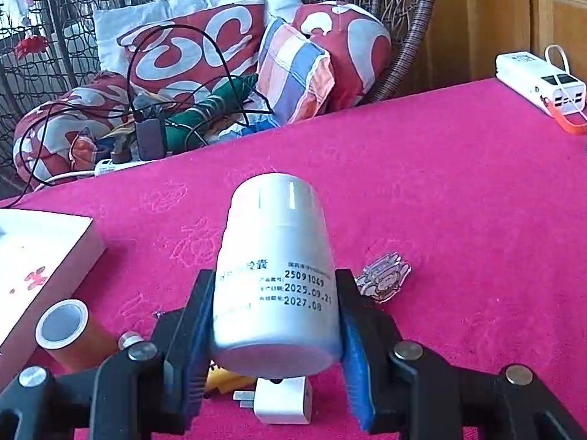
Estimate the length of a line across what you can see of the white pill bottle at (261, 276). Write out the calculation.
True span ≈ 3.4 cm
Opposite edges: (215, 280), (335, 272)
Span in pixels = √((335 - 215)² + (280 - 272)²) = 120 px
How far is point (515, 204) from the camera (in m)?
0.292
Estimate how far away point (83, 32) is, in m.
0.898
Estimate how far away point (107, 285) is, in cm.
33.0
